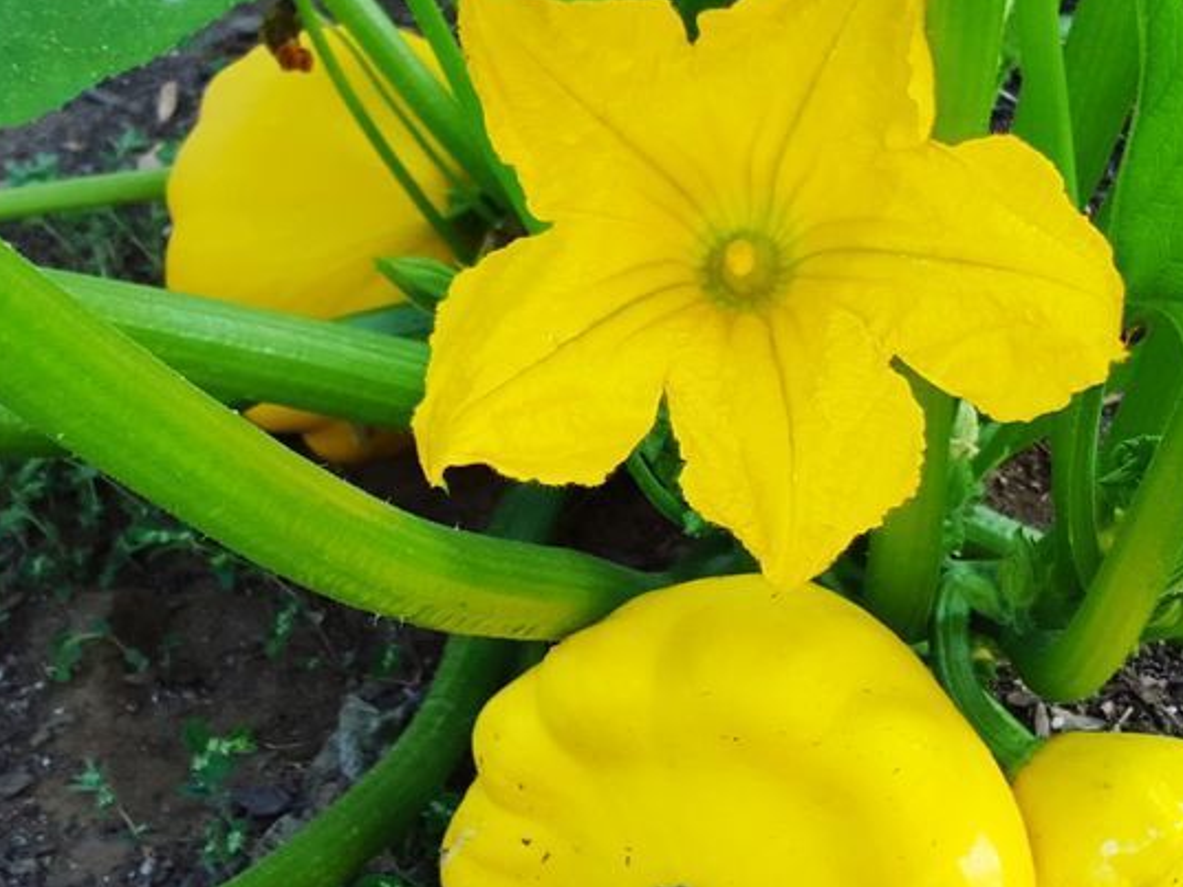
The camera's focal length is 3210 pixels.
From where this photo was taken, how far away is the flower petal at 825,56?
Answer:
0.583 m
